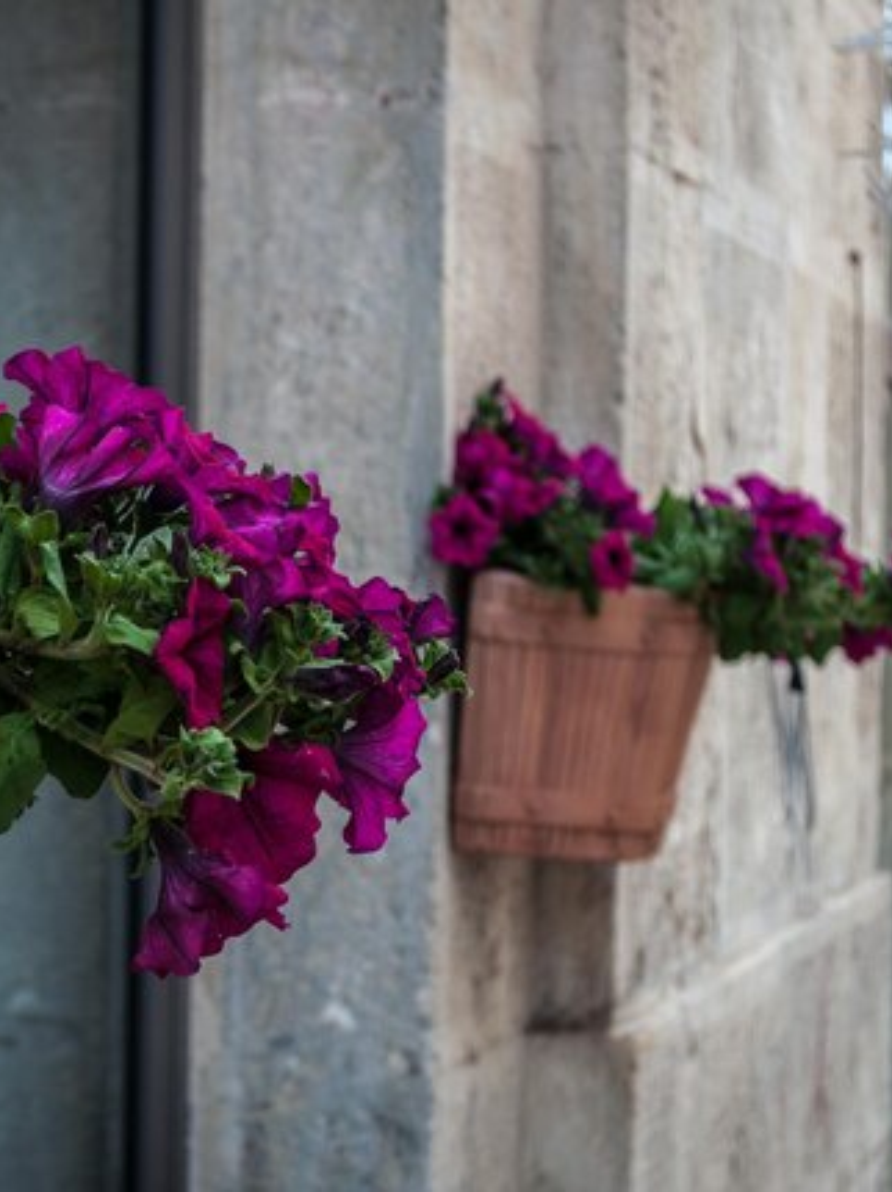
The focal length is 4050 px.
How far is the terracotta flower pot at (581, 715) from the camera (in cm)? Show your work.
Endpoints: (573, 592), (573, 861)
Real size ≈ 20.0 cm
Apparent size = 861 − 592 = 269 px
Distance = focal length × real size ÷ apparent size = 4050 × 20.0 ÷ 269 = 301.1 cm
